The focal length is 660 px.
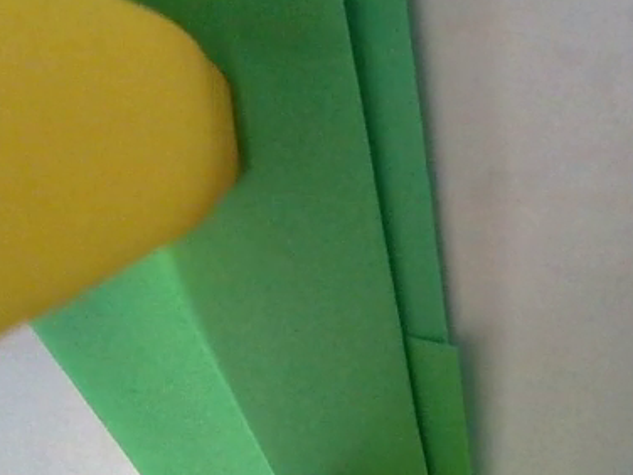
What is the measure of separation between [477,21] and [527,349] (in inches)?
1.32

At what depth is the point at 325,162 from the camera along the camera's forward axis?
73 millimetres

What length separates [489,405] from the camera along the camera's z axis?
7.4 cm

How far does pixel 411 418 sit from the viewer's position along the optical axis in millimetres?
75

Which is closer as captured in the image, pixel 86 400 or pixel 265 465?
pixel 265 465

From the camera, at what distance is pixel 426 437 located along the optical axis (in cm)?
7.6

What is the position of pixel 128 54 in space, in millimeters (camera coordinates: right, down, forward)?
(-16, -15, 57)

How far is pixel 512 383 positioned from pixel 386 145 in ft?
0.096

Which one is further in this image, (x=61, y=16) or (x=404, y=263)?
(x=404, y=263)

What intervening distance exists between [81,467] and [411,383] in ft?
0.305

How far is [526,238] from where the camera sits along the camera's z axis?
6.7cm

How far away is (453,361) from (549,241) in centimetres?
1.7

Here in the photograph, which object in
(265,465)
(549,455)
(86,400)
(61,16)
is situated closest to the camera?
(61,16)

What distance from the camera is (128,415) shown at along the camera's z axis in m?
0.116

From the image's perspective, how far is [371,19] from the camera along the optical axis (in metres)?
0.068

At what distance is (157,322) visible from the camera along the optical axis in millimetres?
102

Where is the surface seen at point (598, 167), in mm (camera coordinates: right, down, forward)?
(26, -6, 61)

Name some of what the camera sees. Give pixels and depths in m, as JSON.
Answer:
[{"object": "layered green paper", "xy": [290, 266], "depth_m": 0.080}]
